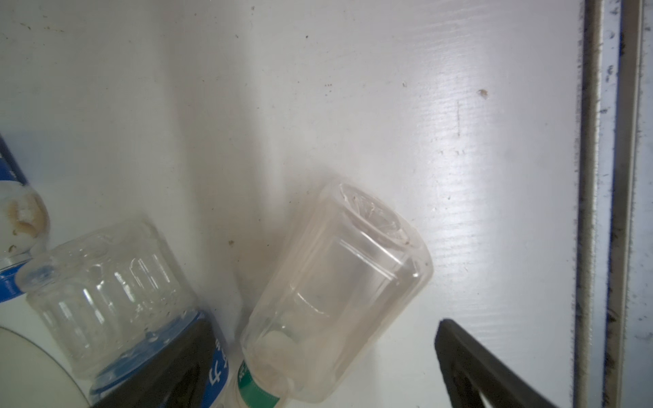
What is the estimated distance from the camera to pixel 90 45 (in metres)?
0.155

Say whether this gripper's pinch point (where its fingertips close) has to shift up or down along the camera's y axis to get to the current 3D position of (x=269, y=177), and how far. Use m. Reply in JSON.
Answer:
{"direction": "up", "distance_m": 0.067}

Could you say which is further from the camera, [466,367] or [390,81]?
[390,81]

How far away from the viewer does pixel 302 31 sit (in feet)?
0.447

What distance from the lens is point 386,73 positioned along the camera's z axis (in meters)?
0.134

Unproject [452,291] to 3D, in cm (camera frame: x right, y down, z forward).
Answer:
(8.4, 5.5, 15.1)

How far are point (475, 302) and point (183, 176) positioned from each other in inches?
8.48

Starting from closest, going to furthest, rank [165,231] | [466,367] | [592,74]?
[466,367], [592,74], [165,231]

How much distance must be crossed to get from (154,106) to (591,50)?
0.261 m

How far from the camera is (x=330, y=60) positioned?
5.39 inches

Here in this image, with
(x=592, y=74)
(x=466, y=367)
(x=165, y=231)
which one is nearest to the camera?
(x=466, y=367)

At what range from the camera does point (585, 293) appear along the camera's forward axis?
0.141 metres

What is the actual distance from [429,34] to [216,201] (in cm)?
16.5

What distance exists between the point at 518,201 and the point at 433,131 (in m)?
0.065

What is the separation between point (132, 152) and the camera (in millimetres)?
164

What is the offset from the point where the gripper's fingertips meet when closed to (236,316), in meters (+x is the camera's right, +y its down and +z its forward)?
(-0.068, 0.030, 0.081)

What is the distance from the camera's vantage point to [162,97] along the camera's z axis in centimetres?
15.4

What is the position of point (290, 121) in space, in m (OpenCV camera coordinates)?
(-0.022, -0.049, 0.146)

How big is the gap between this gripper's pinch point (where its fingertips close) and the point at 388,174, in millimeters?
93

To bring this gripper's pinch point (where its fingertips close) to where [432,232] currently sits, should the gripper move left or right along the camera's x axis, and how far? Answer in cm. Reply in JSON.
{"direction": "right", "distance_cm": 6.9}

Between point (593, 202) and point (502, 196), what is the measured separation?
0.160 feet

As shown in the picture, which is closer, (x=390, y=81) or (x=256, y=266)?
(x=390, y=81)

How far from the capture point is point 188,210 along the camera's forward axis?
6.51 inches

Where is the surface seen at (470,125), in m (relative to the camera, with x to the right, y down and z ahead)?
(0.085, -0.043, 0.133)

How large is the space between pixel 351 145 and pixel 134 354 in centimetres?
16.5

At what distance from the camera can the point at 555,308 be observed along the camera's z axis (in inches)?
5.69
